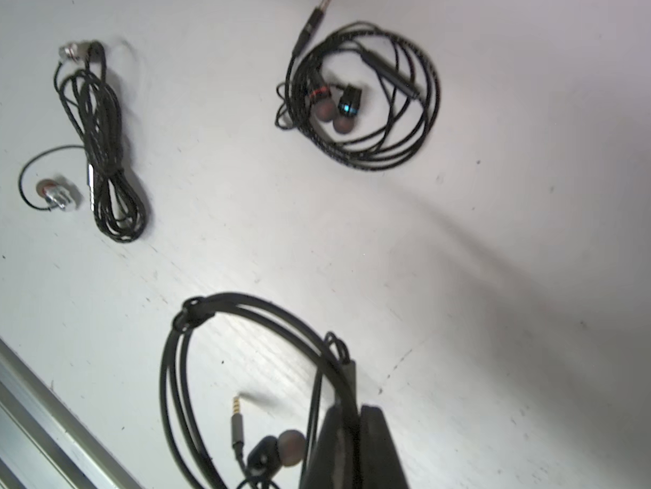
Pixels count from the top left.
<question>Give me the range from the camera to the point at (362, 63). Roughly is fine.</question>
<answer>19 cm</answer>
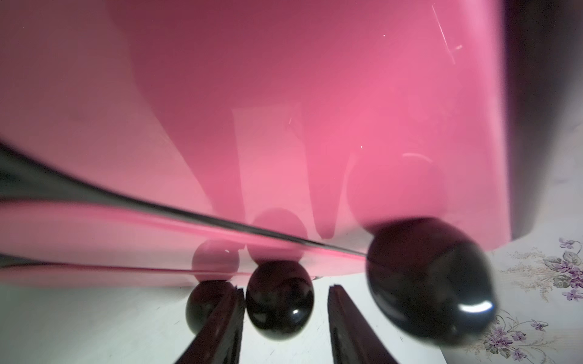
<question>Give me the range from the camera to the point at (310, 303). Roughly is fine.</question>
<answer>9 cm</answer>
